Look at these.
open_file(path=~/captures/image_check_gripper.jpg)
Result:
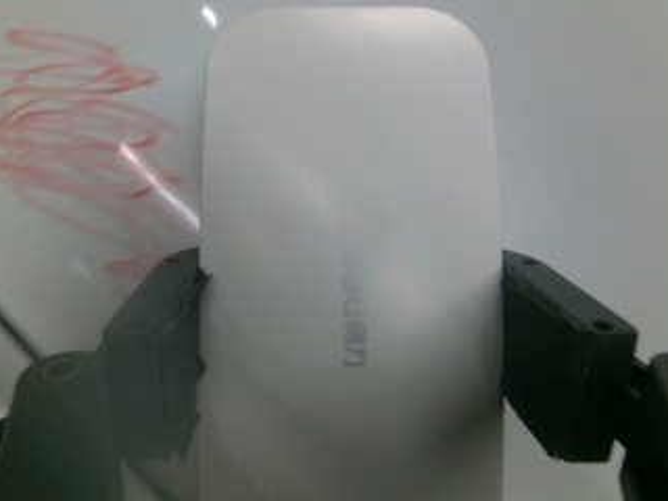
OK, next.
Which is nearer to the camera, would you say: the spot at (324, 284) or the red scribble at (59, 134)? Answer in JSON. {"estimate": "spot at (324, 284)"}
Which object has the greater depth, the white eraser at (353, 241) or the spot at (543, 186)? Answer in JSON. {"estimate": "spot at (543, 186)"}
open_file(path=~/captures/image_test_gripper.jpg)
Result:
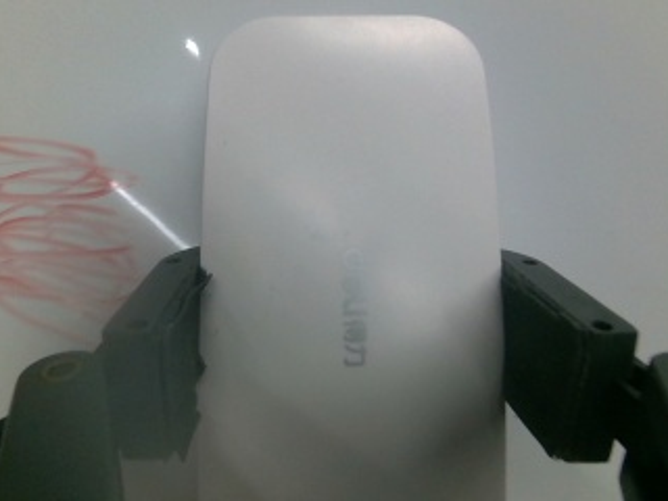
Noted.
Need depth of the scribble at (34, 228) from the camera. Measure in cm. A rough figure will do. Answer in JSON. {"estimate_cm": 12}
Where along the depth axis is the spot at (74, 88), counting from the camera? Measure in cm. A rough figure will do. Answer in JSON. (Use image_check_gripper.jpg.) {"estimate_cm": 12}
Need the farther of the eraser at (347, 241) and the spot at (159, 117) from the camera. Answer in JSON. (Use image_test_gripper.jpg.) {"estimate": "spot at (159, 117)"}
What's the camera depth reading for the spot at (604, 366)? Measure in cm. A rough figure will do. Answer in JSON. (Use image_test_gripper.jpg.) {"estimate_cm": 7}
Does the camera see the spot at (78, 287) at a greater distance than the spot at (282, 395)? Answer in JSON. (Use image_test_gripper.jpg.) {"estimate": true}
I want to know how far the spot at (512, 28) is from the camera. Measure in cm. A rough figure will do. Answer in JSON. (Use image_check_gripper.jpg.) {"estimate_cm": 13}
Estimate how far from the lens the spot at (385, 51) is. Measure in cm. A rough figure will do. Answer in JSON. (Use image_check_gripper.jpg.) {"estimate_cm": 9}
